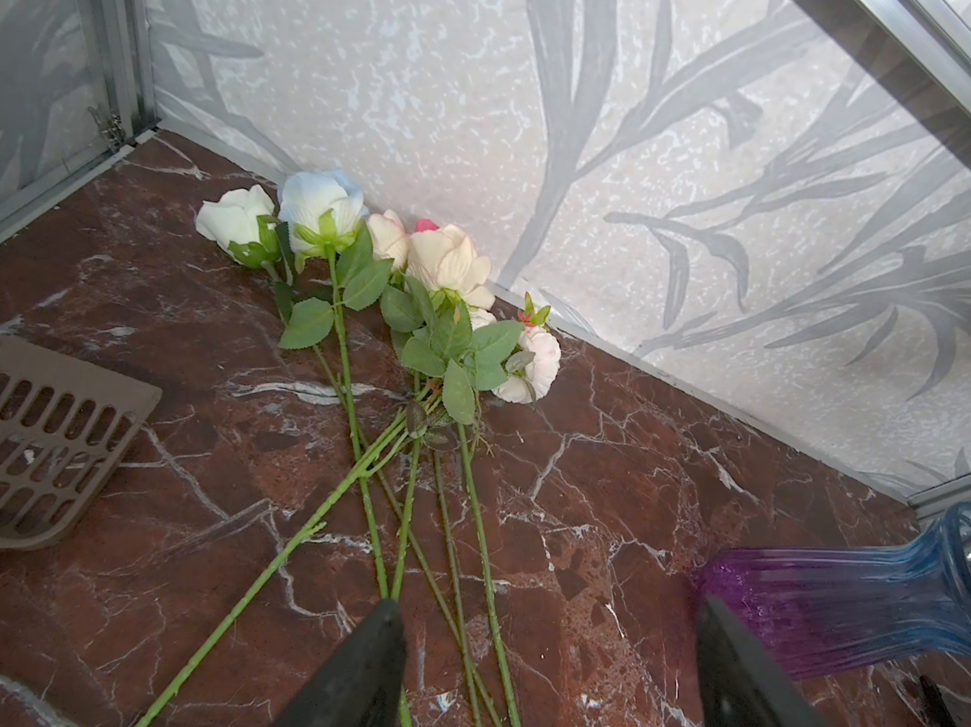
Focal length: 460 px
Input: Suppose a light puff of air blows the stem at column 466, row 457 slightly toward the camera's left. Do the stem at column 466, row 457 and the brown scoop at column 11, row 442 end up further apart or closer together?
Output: closer together
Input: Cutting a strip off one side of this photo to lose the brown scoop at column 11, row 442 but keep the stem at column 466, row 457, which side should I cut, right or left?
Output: left
